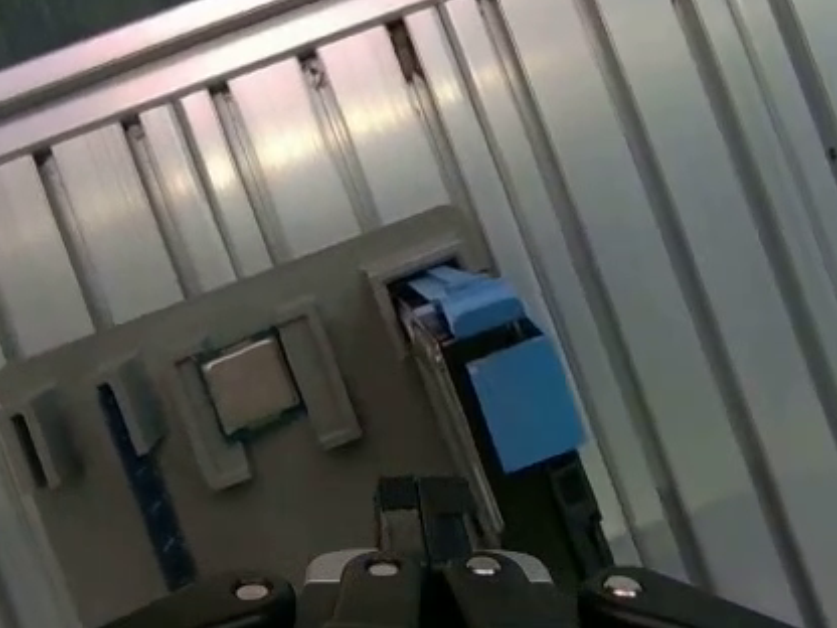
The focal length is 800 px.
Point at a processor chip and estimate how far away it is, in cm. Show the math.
Location: (246, 385)
Endpoints: (235, 347), (266, 424)
Span in pixels = sqrt((266 - 235)**2 + (424 - 347)**2) = 83 px
Actual span ~ 3.3 cm
Depth = focal length * actual span / span in pixels = 800 * 3.3 / 83 = 31.8 cm
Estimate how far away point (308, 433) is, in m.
0.326
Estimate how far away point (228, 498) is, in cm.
32.6
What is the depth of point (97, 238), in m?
0.338
